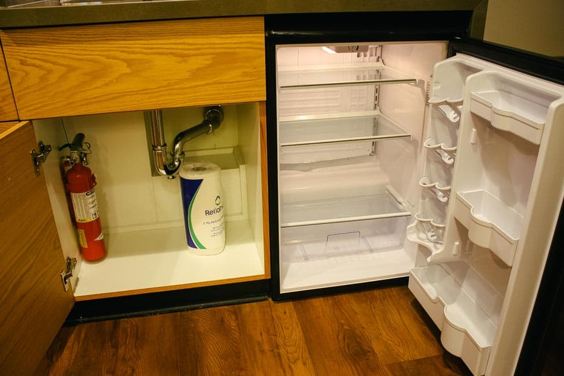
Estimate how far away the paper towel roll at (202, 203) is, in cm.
151.9
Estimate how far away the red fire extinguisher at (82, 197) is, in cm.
143.3
